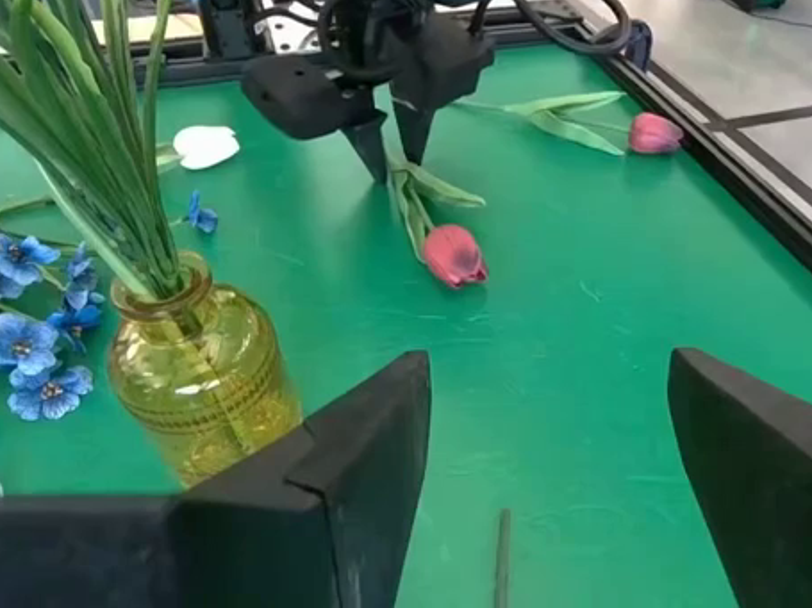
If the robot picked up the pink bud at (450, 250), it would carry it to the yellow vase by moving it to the left in the frame.
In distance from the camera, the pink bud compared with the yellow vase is farther.
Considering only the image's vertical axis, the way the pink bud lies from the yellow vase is up.
